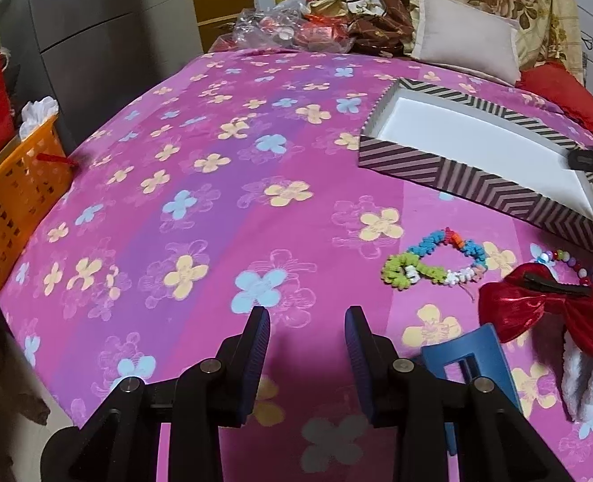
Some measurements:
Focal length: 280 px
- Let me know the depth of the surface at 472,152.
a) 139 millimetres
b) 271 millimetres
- b)
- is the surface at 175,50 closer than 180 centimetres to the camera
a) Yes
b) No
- a)
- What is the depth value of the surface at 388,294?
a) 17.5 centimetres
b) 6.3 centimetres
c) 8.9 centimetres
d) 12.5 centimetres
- a)
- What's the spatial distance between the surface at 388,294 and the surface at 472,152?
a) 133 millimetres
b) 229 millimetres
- b)
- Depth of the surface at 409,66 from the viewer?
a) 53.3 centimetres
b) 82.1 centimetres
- a)
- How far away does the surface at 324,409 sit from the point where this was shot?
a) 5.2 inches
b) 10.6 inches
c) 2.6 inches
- a)
